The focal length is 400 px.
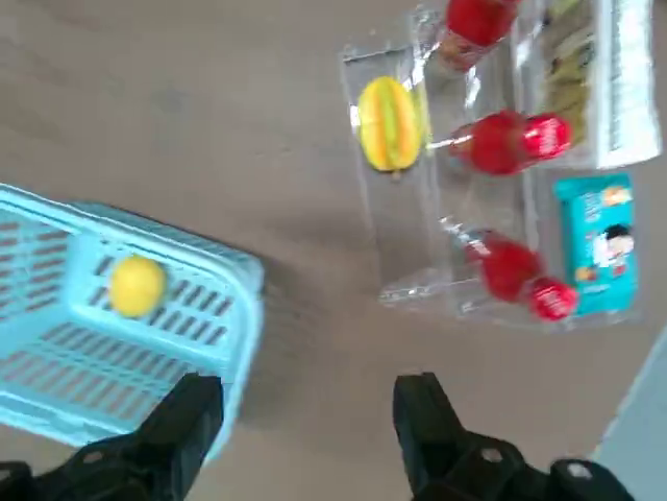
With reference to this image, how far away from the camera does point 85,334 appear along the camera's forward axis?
0.539 meters

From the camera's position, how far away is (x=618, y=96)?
24.9 cm

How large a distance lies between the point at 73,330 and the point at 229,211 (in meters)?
0.267

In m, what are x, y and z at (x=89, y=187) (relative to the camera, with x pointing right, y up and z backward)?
(-0.331, 0.090, -0.535)

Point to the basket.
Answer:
(157, 231)

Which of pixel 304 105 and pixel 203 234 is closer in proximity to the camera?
pixel 304 105

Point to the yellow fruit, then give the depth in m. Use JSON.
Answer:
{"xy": [138, 285], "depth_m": 0.500}

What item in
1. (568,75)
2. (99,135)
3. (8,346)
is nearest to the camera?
(568,75)

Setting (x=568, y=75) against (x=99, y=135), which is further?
(x=99, y=135)

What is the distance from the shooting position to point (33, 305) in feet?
1.661

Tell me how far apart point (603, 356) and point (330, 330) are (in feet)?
1.221

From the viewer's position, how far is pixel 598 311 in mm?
348

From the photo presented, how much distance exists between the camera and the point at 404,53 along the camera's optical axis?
476 millimetres

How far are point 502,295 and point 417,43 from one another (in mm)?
318

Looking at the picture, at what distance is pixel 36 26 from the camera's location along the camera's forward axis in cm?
49.7

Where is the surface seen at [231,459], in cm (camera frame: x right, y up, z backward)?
(-15.9, -31.1, -60.9)

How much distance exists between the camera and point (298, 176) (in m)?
0.516

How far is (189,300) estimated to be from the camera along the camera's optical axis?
558 millimetres

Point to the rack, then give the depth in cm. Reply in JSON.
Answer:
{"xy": [401, 261], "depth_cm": 53.1}

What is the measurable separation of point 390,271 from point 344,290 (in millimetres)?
66
